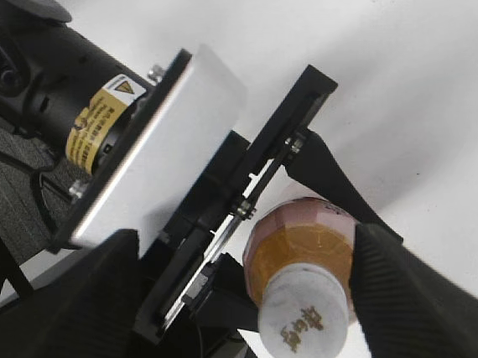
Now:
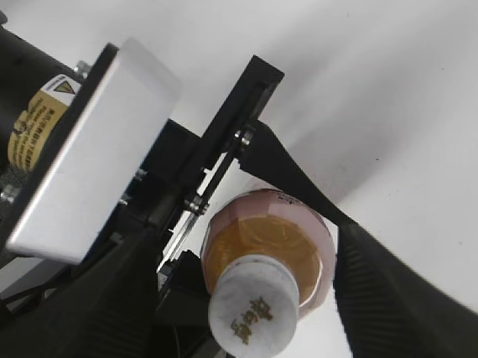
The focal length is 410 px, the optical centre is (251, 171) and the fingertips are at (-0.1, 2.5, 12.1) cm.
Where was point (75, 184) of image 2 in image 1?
[141, 184]
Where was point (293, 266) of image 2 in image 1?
[340, 276]
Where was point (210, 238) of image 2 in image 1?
[255, 243]
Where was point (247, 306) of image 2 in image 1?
[298, 314]
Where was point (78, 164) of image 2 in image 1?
[146, 165]
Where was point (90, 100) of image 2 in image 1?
[162, 104]
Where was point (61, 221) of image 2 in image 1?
[125, 218]
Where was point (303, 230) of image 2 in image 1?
[350, 241]
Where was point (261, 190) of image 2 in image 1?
[306, 199]
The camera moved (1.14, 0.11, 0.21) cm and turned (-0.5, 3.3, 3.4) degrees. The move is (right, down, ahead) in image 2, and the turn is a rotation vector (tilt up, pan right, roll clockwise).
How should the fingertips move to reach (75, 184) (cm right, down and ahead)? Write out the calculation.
Same point in image 1: (141, 184)
Lens distortion: small
Corrected for the turn = (141, 184) rotated by (0.5, -3.3, -3.4) degrees = (116, 188)
Parallax in x = 116 - 75 = 41 px
Pixels from centre = 116 - 251 = -135 px
Depth = (focal length * move right - pixels from centre * move ahead) / parallax = (410 * 1.14 - (-135) * 0.21) / 41 = (467.4 - (-28.35)) / 41 = 495.75 / 41 = 12.1 cm
Right of the camera = (x - centre x) * depth / focal length = (75 - 251) * 12.1 / 410 = -5.2 cm
Down from the camera = (y - centre y) * depth / focal length = (184 - 171) * 12.1 / 410 = 0.4 cm
Offset = (right, down, depth) - fingertips = (-5.2, 0.4, 12.1) - (-0.1, 2.5, 12.1) = (-5.1, -2.1, 0.0) cm
Is that point where the fingertips would close? no
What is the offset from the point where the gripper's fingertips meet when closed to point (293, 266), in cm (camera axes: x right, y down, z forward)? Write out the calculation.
Same point in image 1: (340, 276)
Lens distortion: small
Corrected for the turn = (340, 276) rotated by (0.5, -3.3, -3.4) degrees = (321, 266)
Parallax in x = 321 - 293 = 28 px
Pixels from centre = 321 - 251 = 70 px
Depth = (focal length * move right - pixels from centre * move ahead) / parallax = (410 * 1.14 - 70 * 0.21) / 28 = (467.4 - 14.7) / 28 = 452.7 / 28 = 16.2 cm
Right of the camera = (x - centre x) * depth / focal length = (293 - 251) * 16.2 / 410 = 1.7 cm
Down from the camera = (y - centre y) * depth / focal length = (266 - 171) * 16.2 / 410 = 3.8 cm
Offset = (right, down, depth) - fingertips = (1.7, 3.8, 16.2) - (-0.1, 2.5, 12.1) = (1.8, 1.3, 4.1) cm
Is that point where the fingertips would close? no
